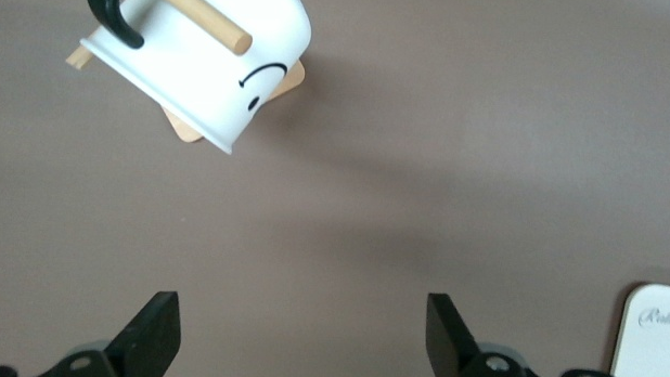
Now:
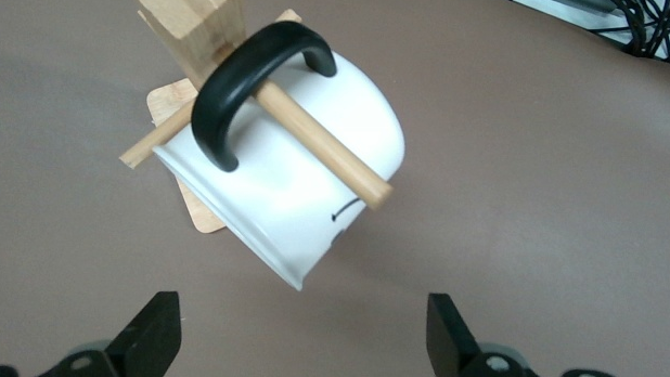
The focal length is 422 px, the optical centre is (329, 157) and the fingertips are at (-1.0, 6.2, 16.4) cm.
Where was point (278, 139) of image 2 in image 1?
[175, 16]
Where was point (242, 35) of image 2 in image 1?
out of view
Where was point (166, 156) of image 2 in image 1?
[88, 46]
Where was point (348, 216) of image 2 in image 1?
[256, 82]
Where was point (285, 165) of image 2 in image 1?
[182, 37]
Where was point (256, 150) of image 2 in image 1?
[158, 28]
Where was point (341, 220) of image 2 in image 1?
[250, 86]
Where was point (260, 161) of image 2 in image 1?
[162, 37]
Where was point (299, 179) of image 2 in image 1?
[199, 49]
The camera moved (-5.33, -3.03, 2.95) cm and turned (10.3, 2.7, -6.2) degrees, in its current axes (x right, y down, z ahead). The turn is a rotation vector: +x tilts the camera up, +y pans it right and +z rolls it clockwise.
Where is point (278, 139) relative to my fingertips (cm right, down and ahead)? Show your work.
Match in image 1: (175, 16)
Lens distortion: small
With the camera's turn undone = (175, 16) rotated by (-10.3, -2.7, 6.2) degrees = (171, 78)
Parallax in x = 171 - 278 = -107 px
Pixels from centre = 171 - 329 = -158 px
Depth = (focal length * move right - pixels from centre * move ahead) / parallax = (422 * (-5.33) - (-158) * 2.95) / (-107) = (-2249.26 - (-466.1)) / (-107) = -1783.16 / (-107) = 16.7 cm
Right of the camera = (x - centre x) * depth / focal length = (278 - 329) * 16.7 / 422 = -2.0 cm
Down from the camera = (y - centre y) * depth / focal length = (139 - 157) * 16.7 / 422 = -0.7 cm
Offset = (right, down, depth) - fingertips = (-2.0, -0.7, 16.7) - (-1.0, 6.2, 16.4) = (-1.0, -6.9, 0.3) cm
Between the fingers? no
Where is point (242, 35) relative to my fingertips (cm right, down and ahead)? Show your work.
Match in image 1: out of view, so can't triangulate
Estimated depth ≈ 15.6 cm
Right of the camera = (x - centre x) * depth / focal length = (242 - 329) * 15.6 / 422 = -3.2 cm
Down from the camera = (y - centre y) * depth / focal length = (35 - 157) * 15.6 / 422 = -4.5 cm
Offset = (right, down, depth) - fingertips = (-3.2, -4.5, 15.6) - (-1.0, 6.2, 16.4) = (-2.2, -10.7, -0.8) cm
Between the fingers? no
